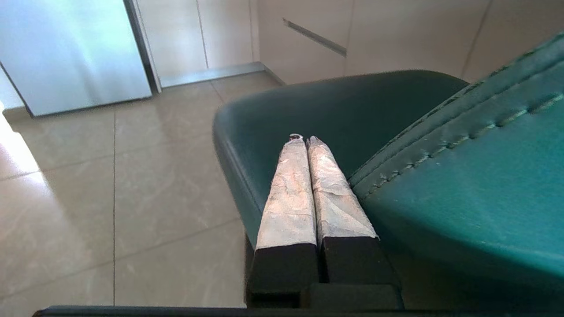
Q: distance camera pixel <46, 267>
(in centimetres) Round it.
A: Approximately 88 cm.
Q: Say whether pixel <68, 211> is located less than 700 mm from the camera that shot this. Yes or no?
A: No.
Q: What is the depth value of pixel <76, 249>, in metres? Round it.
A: Approximately 0.93 m.
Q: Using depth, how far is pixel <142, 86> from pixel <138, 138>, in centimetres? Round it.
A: Approximately 44 cm.
